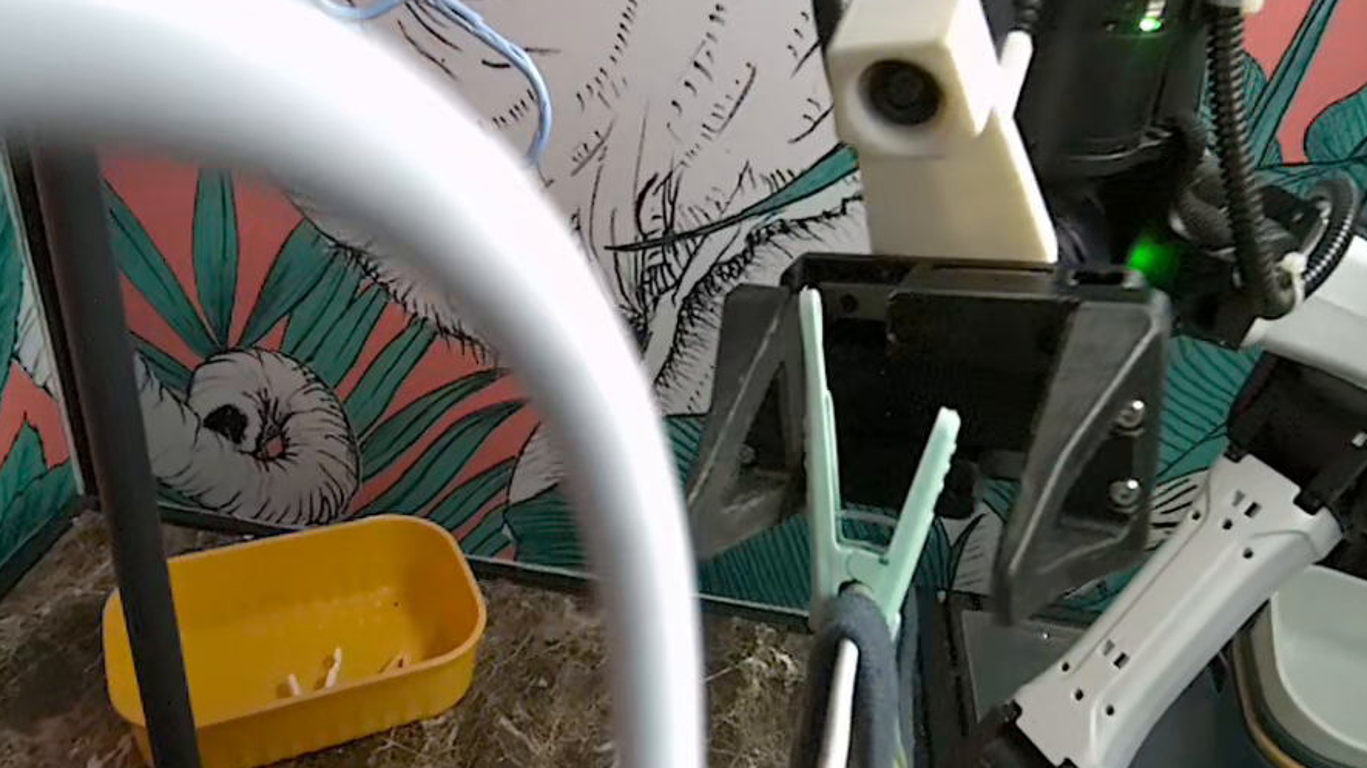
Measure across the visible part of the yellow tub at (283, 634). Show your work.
Physical size ≈ 16.6 cm
Edge pixels: (312, 529), (354, 740)
Apparent size = √((354 - 312)² + (740 - 529)²) = 215 px
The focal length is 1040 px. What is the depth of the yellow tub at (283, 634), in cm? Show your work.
Distance = focal length × physical size / apparent size = 1040 × 16.6 / 215 = 80.3 cm
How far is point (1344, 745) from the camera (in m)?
0.697
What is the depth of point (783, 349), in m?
0.291
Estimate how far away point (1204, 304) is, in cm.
36.5
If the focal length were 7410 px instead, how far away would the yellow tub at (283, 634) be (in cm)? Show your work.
Distance = focal length × physical size / apparent size = 7410 × 16.6 / 215 = 572.1 cm
